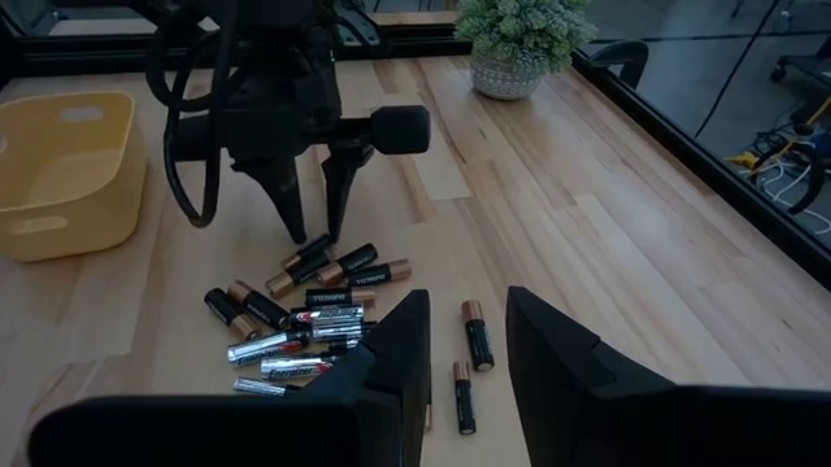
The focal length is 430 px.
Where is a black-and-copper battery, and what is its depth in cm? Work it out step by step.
Position in the image: (361, 257)
Edge pixels: (319, 282), (374, 247)
Span in pixels = √((374 - 319)² + (282 - 247)²) = 65 px
True span ≈ 5.0 cm
Distance = focal length · true span / span in pixels = 430 · 5.0 / 65 = 33.1 cm
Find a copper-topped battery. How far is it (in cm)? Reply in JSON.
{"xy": [321, 244], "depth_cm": 33.0}
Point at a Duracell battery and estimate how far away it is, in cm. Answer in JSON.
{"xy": [226, 309], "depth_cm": 28.2}
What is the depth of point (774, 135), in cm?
200.7
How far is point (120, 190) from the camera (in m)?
0.310
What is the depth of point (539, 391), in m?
0.079
